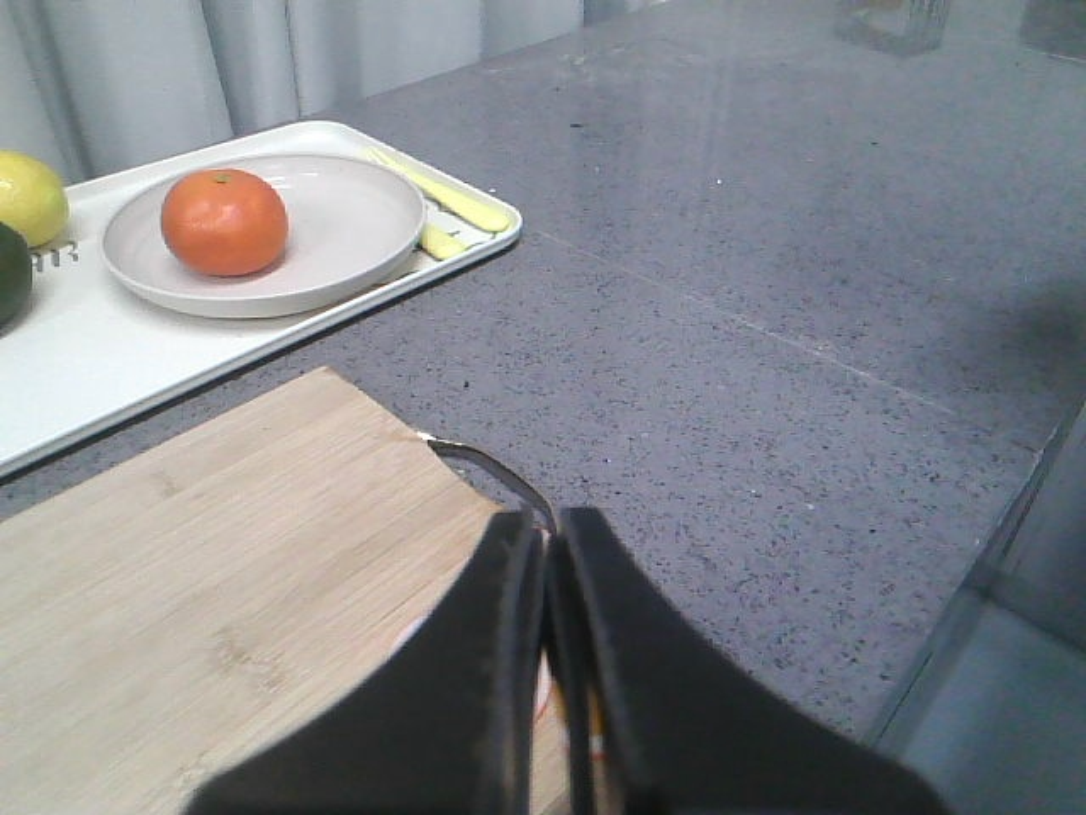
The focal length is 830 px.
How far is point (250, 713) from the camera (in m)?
0.28
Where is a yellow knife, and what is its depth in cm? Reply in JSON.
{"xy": [459, 202], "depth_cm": 59.6}
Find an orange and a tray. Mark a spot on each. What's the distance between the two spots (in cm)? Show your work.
Orange: at (224, 216), depth ~ 48.2 cm
Tray: at (95, 355), depth ~ 45.7 cm
Difference in the image plane ~ 10.1 cm
Depth difference = 48.2 - 45.7 = 2.5 cm
Distance = sqrt(difference in the image plane**2 + depth difference**2) = sqrt(10.1**2 + 2.5**2) = 10.4 cm
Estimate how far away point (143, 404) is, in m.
0.41
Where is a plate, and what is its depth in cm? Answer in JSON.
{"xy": [357, 213], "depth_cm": 59.8}
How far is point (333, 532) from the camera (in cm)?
34.2
